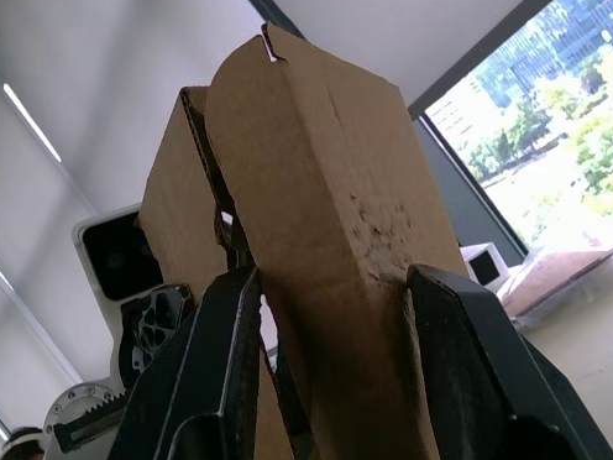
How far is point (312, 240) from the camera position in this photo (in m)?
0.090

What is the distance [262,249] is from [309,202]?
0.63 inches

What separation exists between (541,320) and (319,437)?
512mm

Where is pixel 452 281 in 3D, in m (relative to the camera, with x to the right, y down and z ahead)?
(0.025, 0.009, 0.082)

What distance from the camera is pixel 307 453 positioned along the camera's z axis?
0.349 ft

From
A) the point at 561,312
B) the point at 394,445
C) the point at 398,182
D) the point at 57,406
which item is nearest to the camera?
the point at 394,445

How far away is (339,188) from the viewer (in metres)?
0.090

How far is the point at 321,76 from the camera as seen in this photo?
10.3 centimetres

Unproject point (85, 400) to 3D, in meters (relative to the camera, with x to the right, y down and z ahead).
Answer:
(-0.130, 0.100, 0.282)

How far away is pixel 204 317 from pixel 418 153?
0.092 metres

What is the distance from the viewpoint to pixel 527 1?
2.693ft

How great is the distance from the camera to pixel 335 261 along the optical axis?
0.088 meters

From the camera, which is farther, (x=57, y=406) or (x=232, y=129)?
(x=57, y=406)

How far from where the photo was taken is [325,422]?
0.093 meters

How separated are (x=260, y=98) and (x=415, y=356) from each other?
2.25 inches

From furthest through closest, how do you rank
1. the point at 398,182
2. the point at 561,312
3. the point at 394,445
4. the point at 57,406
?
the point at 561,312 > the point at 57,406 > the point at 398,182 > the point at 394,445

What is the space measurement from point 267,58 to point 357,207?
32mm

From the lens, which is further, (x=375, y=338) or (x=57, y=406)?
(x=57, y=406)

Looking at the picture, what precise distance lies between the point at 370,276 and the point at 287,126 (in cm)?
3.2

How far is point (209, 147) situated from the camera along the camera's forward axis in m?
0.113

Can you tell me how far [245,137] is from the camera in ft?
0.324

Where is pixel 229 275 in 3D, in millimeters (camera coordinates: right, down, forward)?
(-14, 8, 89)

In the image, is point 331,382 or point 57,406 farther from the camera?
point 57,406
